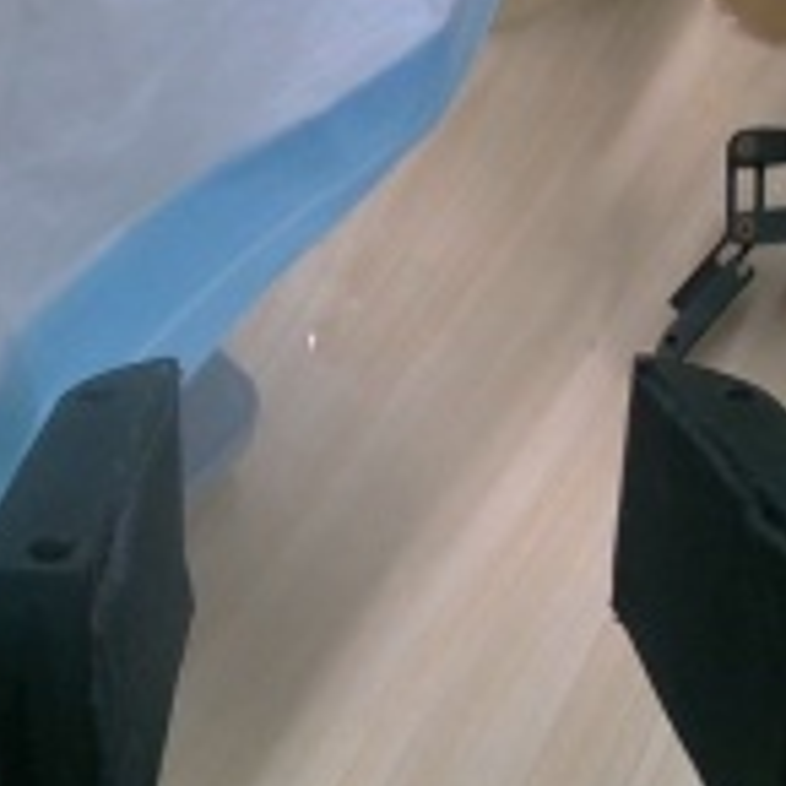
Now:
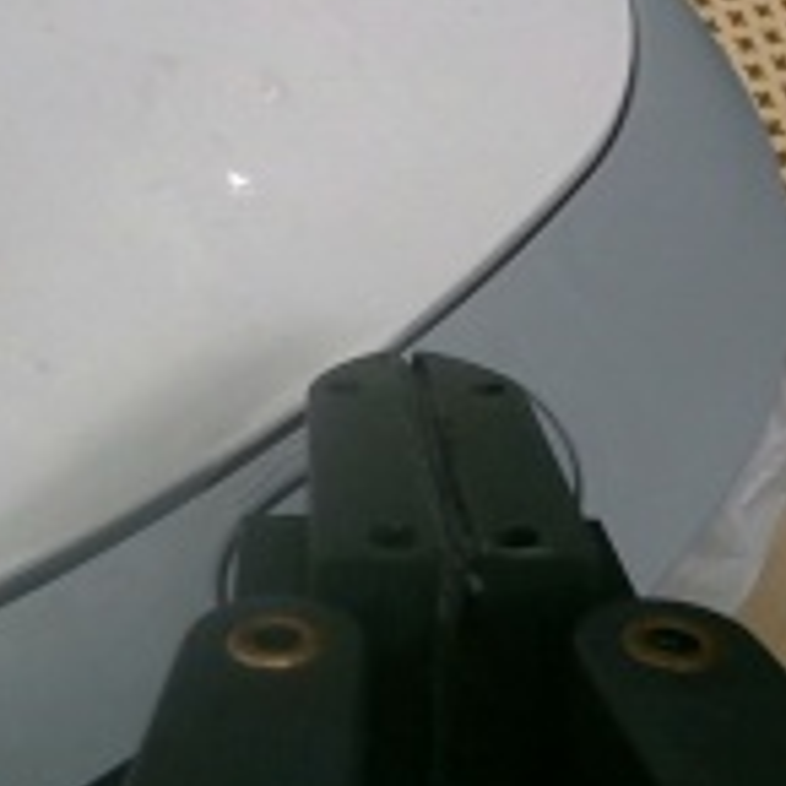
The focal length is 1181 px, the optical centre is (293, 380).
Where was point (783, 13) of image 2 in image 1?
out of view
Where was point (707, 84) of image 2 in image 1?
out of view
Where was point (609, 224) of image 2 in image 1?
out of view
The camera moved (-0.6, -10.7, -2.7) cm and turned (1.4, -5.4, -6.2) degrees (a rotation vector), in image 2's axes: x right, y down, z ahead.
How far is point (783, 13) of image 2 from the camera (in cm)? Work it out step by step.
Same point in image 1: out of view, so can't triangulate
Depth by eye ≈ 38.7 cm
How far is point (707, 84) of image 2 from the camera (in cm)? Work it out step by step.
Same point in image 1: out of view, so can't triangulate
Depth by eye ≈ 15.4 cm
